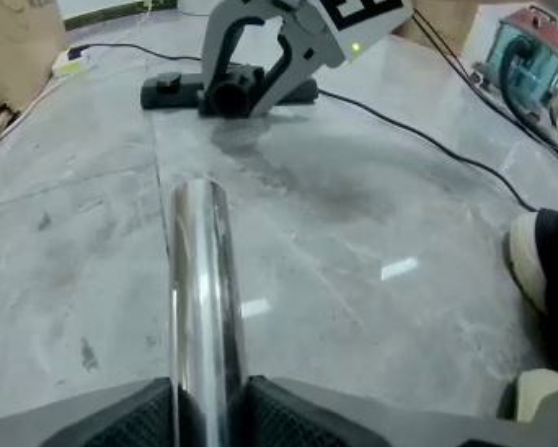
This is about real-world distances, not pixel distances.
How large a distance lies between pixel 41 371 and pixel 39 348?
0.056 feet

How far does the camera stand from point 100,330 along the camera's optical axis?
12.5 centimetres

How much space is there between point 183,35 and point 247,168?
76.7 centimetres

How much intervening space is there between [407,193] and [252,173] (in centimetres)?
17.0

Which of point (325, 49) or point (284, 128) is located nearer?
point (325, 49)

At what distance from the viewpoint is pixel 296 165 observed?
0.27 meters

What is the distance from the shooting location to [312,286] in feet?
0.59

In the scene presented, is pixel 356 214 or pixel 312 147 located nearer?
pixel 356 214

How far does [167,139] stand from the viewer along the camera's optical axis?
10.63 inches

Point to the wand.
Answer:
(206, 314)

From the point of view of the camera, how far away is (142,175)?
0.737 ft

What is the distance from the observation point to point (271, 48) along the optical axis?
0.61 metres

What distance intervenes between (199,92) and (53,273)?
0.939 ft

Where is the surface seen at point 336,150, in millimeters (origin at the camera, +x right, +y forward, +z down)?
(70, 303, -86)

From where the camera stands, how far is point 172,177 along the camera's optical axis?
22.9cm

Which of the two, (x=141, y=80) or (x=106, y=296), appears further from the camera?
(x=141, y=80)

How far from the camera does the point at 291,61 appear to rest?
22.6 cm

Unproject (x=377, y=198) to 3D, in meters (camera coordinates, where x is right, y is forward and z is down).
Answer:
(0.101, 0.260, -0.027)
